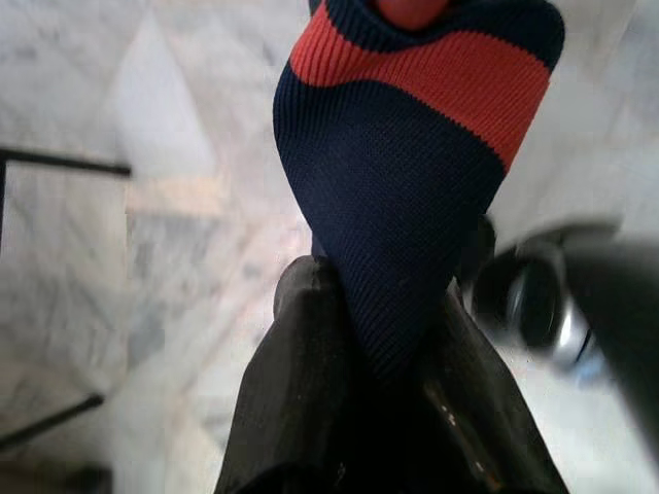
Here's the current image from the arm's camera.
The distance from the camera to point (38, 390) is 99.9 centimeters.
The distance between the lens and point (37, 56) is 84.0 centimeters.
Measured from the camera, point (381, 354) is 6.0 centimeters away.
Taking depth into account, point (38, 390) and point (415, 234) are 122.1 centimeters apart.
Of point (217, 231) and point (415, 234), the camera is closer to point (415, 234).
The range from the camera to point (500, 27) is 6.0 centimeters.
The depth at point (380, 203) is 6.5 centimeters.
